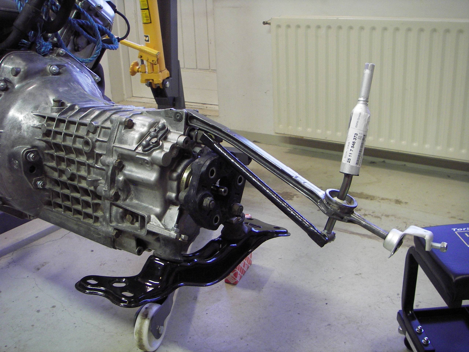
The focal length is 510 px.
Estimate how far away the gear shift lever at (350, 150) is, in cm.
70.5
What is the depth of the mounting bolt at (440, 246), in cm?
69.5
